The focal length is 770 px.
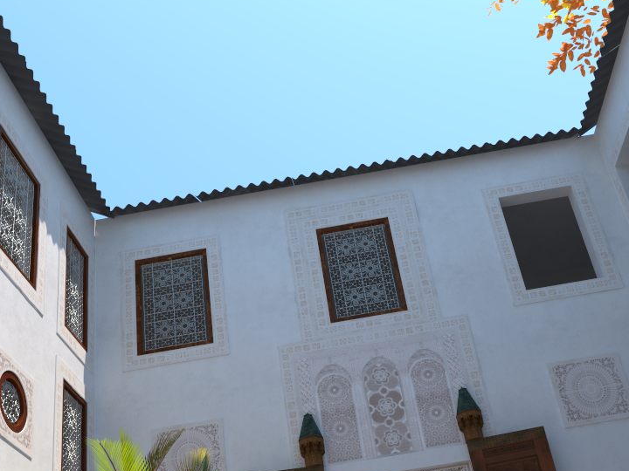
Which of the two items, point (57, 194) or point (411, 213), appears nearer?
point (57, 194)

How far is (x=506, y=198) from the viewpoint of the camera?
6884 mm

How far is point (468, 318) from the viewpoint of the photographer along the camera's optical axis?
6.19 m

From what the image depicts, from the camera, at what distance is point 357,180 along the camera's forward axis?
282 inches

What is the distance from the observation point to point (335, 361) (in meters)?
6.09

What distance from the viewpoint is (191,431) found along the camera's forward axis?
5869 millimetres

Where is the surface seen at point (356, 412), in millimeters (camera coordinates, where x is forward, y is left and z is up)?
(5801, -327, -1367)

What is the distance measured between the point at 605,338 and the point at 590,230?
3.42 ft

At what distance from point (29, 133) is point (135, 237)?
1.39 m

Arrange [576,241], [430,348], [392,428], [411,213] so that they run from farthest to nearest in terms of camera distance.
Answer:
[576,241] → [411,213] → [430,348] → [392,428]

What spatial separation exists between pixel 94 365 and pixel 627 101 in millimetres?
4834

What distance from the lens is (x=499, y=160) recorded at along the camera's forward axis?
711 cm

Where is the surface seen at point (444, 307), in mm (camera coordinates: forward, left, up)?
(6277, -1070, -588)

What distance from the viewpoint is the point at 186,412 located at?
598cm

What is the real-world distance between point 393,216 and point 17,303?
3.25 metres

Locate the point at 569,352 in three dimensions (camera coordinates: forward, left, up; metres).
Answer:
(5.90, -2.00, -0.91)

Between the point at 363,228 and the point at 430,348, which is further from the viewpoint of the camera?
the point at 363,228

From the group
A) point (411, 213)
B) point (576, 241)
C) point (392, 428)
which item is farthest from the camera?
point (576, 241)

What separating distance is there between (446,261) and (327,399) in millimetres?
1607

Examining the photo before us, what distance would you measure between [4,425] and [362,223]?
138 inches

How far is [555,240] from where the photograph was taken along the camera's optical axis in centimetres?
846

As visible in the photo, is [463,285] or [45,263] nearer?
[45,263]

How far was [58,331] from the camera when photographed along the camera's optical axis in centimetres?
569
